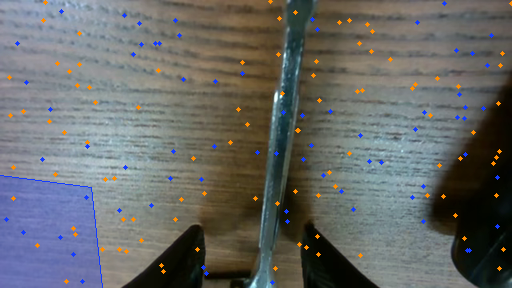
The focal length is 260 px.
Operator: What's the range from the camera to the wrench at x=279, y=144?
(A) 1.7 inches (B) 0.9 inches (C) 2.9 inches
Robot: (C) 2.9 inches
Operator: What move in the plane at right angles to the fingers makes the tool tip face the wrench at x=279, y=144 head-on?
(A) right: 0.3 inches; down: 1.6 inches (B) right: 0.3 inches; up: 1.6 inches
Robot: (B) right: 0.3 inches; up: 1.6 inches
